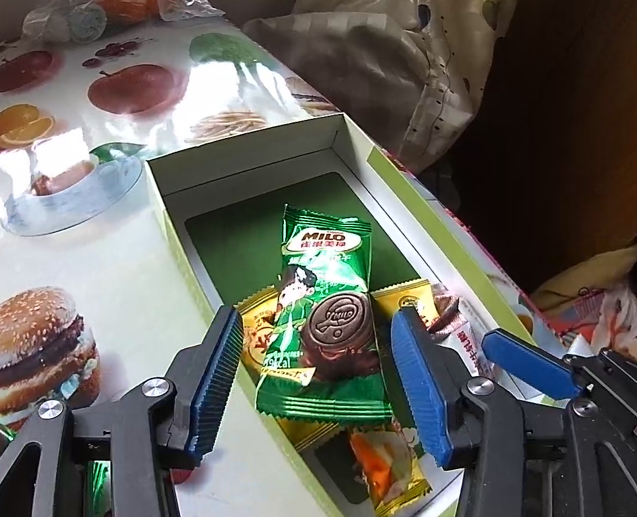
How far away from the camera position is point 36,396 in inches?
5.47

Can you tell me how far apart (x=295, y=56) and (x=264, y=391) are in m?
0.537

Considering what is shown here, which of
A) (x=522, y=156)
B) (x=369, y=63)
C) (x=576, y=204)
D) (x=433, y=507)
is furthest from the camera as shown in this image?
(x=522, y=156)

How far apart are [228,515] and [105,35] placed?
17.97 inches

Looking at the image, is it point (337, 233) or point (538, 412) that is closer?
point (538, 412)

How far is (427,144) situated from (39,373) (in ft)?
1.907

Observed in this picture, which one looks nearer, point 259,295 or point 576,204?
point 259,295

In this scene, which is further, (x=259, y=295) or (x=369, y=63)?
(x=369, y=63)

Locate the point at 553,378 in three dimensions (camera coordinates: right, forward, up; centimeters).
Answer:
(11.1, 14.4, -6.0)

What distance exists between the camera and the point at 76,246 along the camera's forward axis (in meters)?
0.188

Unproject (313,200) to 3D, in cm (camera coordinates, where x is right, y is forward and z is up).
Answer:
(-0.3, 24.7, 3.9)

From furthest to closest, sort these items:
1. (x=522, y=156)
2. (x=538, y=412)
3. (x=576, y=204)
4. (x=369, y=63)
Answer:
(x=522, y=156)
(x=576, y=204)
(x=369, y=63)
(x=538, y=412)

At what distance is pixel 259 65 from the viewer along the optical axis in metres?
0.328

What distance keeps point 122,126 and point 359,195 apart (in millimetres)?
192

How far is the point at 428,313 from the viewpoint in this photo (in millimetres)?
200

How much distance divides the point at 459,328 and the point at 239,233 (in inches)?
5.38

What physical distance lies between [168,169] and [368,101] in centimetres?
43.1

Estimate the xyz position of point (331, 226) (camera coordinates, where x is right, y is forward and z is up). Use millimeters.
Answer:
(8, 216, 19)

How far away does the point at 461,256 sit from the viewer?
0.708 ft

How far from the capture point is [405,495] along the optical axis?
0.150 meters

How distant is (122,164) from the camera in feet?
0.747

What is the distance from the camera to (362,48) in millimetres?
509

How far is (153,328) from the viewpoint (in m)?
0.179
